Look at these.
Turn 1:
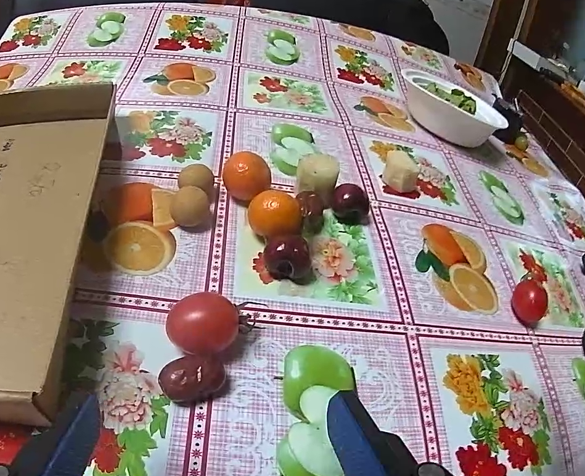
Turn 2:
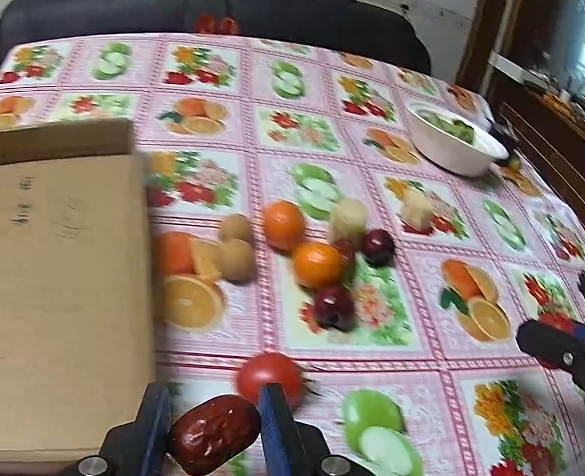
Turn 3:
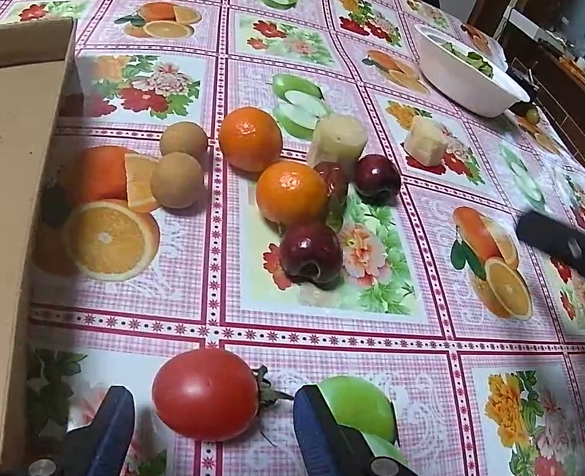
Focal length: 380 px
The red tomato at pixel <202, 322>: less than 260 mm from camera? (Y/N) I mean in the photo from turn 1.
Y
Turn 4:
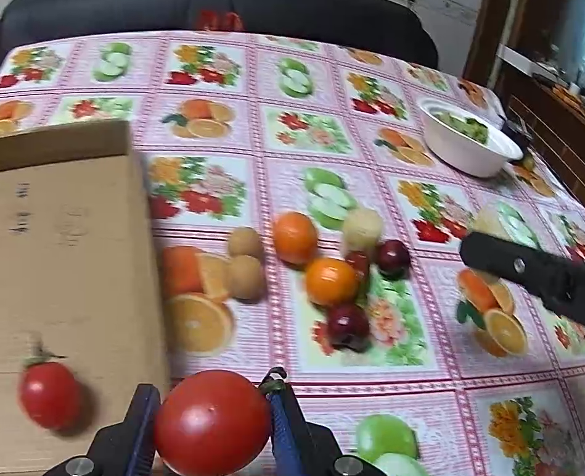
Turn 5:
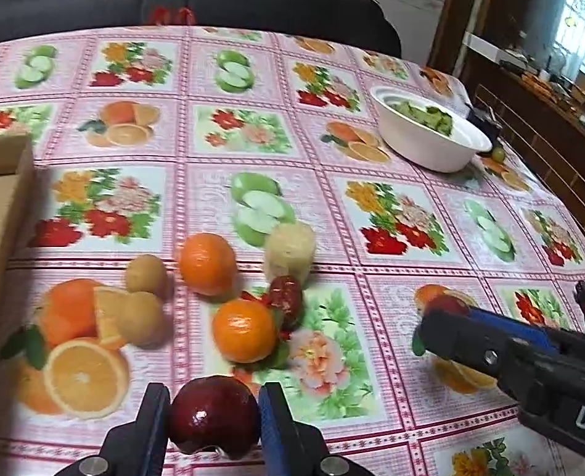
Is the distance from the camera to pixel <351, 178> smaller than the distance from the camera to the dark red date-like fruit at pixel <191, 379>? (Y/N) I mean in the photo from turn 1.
N
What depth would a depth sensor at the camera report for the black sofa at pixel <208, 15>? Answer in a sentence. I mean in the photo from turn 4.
The black sofa at pixel <208, 15> is at a depth of 1201 mm.
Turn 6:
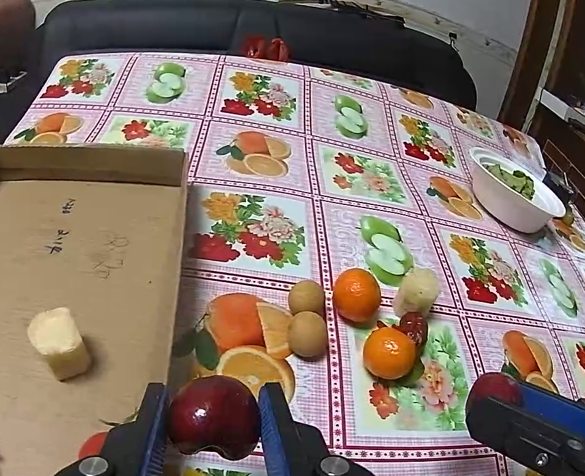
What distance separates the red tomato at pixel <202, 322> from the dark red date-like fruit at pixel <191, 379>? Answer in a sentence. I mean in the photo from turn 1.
The actual distance between the red tomato at pixel <202, 322> and the dark red date-like fruit at pixel <191, 379> is close to 27 mm.
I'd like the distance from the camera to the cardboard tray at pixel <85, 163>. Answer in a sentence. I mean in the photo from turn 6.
The distance between the lens and the cardboard tray at pixel <85, 163> is 309 mm.
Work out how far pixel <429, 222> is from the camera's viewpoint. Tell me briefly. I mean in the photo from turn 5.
Pixel <429, 222> has a depth from the camera of 341 mm.
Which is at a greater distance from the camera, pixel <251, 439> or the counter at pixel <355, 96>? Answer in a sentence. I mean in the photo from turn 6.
Of pixel <251, 439> and the counter at pixel <355, 96>, the more remote from the camera is the counter at pixel <355, 96>.
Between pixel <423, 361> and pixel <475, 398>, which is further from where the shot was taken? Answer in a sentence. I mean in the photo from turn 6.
Of pixel <475, 398> and pixel <423, 361>, the camera is farther from pixel <423, 361>.
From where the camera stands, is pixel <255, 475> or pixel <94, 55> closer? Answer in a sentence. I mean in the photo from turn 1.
Between pixel <255, 475> and pixel <94, 55>, the lens is nearest to pixel <255, 475>.
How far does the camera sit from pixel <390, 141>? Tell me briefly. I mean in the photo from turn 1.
The z-distance from the camera to pixel <390, 141> is 402 mm.
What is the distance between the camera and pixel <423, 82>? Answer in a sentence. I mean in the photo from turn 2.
From where the picture was taken, pixel <423, 82> is about 648 mm away.
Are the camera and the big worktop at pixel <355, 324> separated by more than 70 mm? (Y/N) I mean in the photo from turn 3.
Y
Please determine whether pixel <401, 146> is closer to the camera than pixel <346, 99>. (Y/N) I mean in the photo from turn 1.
Y
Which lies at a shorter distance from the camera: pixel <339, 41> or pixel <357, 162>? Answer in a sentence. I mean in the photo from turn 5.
Between pixel <339, 41> and pixel <357, 162>, the lens is nearest to pixel <357, 162>.
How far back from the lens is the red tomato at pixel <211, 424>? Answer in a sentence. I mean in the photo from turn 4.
The scene depth at the red tomato at pixel <211, 424> is 89 mm.
